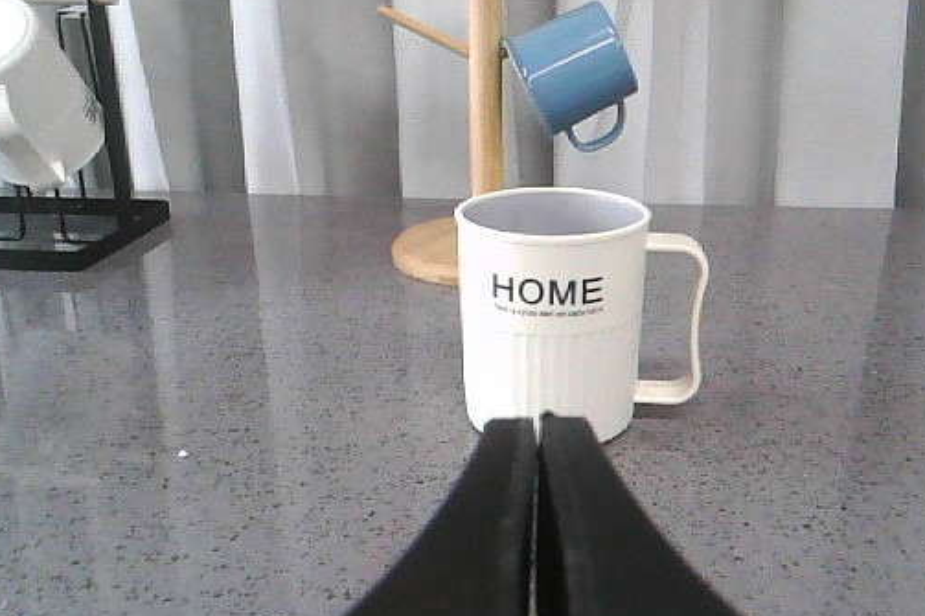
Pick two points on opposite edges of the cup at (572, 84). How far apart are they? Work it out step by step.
Real span: about 6.7 cm
Edges: (533, 102), (629, 60)
Span in pixels = sqrt((629 - 533)^2 + (102 - 60)^2) = 105 px
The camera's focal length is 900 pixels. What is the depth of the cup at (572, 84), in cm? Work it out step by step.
Depth = focal length * real span / span in pixels = 900 * 6.7 / 105 = 57.4 cm
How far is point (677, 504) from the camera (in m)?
0.346
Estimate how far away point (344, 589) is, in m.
0.302
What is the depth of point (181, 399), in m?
0.426
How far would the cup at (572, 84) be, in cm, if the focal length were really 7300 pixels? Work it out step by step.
Depth = focal length * real span / span in pixels = 7300 * 6.7 / 105 = 465.8 cm
